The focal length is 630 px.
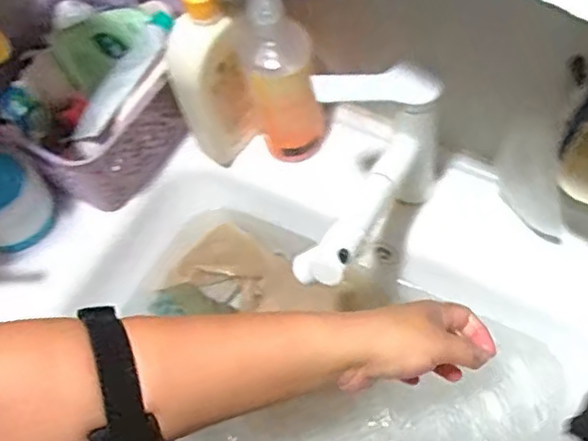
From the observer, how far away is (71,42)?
0.702 m

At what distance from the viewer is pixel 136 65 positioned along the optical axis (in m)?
0.671

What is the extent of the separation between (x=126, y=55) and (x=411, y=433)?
1.573ft

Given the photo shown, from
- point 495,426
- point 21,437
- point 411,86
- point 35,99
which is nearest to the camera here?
point 21,437

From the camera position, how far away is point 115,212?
70.8 cm

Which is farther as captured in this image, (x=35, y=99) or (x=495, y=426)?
(x=35, y=99)

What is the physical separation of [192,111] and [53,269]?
0.707ft

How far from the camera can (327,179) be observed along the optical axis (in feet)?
2.307

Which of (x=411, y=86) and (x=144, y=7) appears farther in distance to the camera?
(x=144, y=7)

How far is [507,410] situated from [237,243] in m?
0.352

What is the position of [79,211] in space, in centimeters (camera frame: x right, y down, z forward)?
(-21.7, -0.5, 69.3)

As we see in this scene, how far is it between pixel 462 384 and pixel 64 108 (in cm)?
49.3

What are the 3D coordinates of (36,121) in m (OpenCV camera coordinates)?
(-0.250, -0.092, 0.682)

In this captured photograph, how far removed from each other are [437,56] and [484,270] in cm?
23.0

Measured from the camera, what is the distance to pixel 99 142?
2.102 feet

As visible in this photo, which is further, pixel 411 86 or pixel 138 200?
pixel 138 200

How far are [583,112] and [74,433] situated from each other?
0.450m

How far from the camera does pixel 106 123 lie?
0.644 meters

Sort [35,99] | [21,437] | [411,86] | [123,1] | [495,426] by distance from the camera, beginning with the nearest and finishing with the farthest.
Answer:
1. [21,437]
2. [411,86]
3. [495,426]
4. [35,99]
5. [123,1]

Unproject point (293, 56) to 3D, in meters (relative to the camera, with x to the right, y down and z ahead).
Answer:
(0.003, -0.146, 0.610)

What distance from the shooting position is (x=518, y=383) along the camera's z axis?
62.7cm

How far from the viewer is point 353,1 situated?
2.140 feet

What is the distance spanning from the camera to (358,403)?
2.131ft
